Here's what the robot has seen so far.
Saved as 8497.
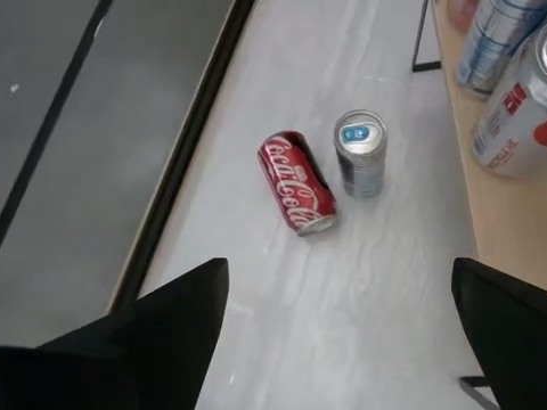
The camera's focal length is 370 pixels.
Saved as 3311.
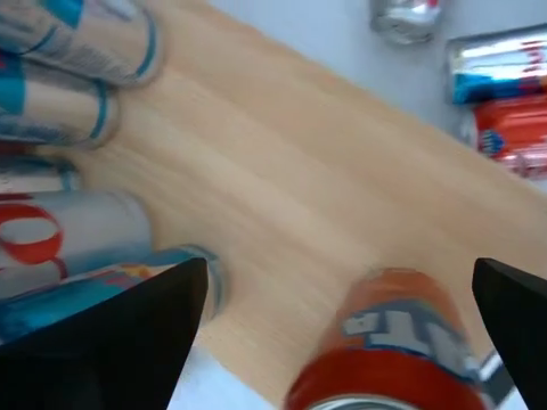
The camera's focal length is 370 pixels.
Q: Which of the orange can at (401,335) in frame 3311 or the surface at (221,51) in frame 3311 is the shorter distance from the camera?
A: orange can at (401,335) in frame 3311
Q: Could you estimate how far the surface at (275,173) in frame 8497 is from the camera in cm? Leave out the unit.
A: 44.1
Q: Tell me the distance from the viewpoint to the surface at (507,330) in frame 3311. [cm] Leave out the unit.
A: 8.5
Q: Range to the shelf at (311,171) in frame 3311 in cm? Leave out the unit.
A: 21.6
